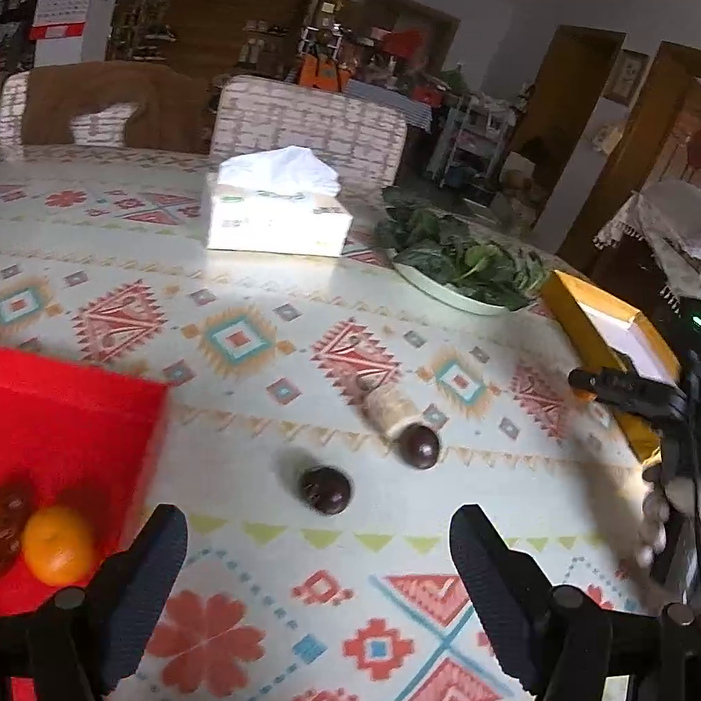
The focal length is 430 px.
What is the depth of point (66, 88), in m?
0.576
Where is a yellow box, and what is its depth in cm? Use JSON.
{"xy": [564, 293], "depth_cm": 48.8}
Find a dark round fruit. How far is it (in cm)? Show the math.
Location: (327, 487)
Edges: (308, 470), (345, 508)
Size in the image = sqrt((345 - 308)^2 + (508 - 470)^2) = 53 px
Real size ≈ 2.8 cm
Distance = focal length * real size / size in the image = 430 * 2.8 / 53 = 22.7 cm
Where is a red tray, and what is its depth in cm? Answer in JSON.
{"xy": [81, 431], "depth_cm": 21.4}
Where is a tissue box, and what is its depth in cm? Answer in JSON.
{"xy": [242, 219], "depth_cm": 35.7}
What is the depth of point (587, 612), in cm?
6.4
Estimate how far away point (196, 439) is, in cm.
23.8
